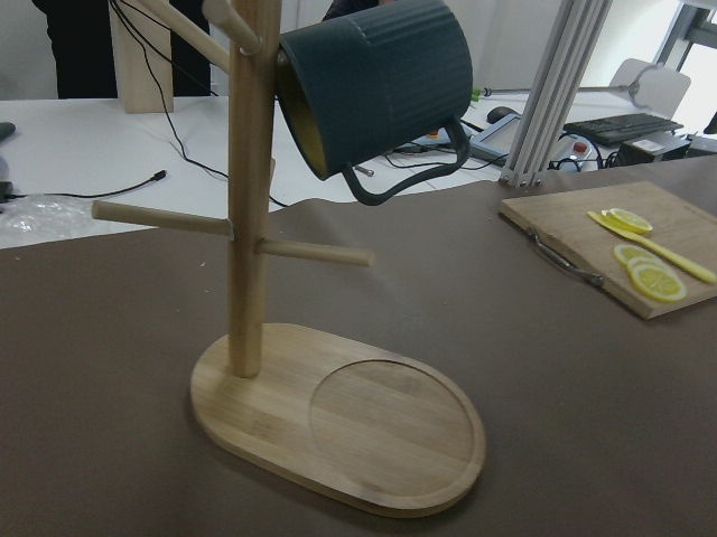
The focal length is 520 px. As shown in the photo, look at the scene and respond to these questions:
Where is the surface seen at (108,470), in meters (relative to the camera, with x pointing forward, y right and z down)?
(0.338, -0.163, 0.129)

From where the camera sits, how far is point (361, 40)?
24.6 centimetres

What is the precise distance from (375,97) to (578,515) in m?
0.27

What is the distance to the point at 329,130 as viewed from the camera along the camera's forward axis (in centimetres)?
24.9

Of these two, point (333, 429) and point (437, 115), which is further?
point (333, 429)

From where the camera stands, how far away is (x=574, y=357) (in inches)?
16.48

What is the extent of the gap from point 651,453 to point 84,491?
368mm

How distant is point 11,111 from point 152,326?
0.91m

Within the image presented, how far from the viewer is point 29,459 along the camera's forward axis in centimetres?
34.1

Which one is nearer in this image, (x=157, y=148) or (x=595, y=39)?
(x=595, y=39)

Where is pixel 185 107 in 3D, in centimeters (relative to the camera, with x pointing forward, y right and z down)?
(101.6, -33.9, -32.0)

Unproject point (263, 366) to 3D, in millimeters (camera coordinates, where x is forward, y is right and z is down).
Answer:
(385, -70, 70)

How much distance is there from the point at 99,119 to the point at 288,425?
0.88 meters

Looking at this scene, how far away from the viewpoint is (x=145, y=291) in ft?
1.52

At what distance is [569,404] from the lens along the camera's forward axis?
1.249 ft

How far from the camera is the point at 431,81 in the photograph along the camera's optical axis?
0.857 feet

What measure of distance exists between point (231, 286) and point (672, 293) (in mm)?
400

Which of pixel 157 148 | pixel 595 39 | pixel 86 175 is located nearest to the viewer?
pixel 595 39

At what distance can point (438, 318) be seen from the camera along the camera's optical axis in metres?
0.47

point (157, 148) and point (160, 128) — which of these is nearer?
point (157, 148)

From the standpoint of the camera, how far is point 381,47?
24.9cm

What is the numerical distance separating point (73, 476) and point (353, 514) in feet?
0.60

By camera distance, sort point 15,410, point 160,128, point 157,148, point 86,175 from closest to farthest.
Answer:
point 15,410
point 86,175
point 157,148
point 160,128
